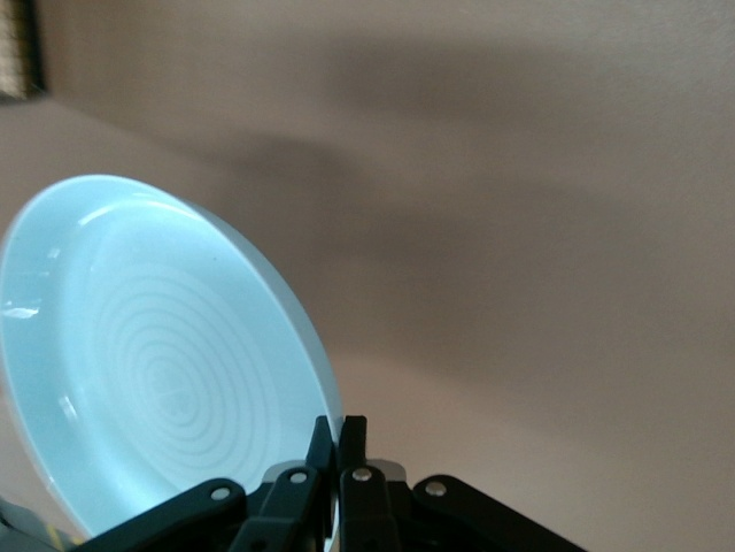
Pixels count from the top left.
In camera coordinates, the plate at (149, 358) has a depth of 8.1 inches.
Between point (450, 107) and point (583, 370), the lens is nearest to point (450, 107).
Point (75, 370) appears at a camera distance of 8.7 inches.
The photo places point (271, 434) at a depth of 7.3 inches.
Point (254, 457) lies at roughly 7.5 inches from the camera.
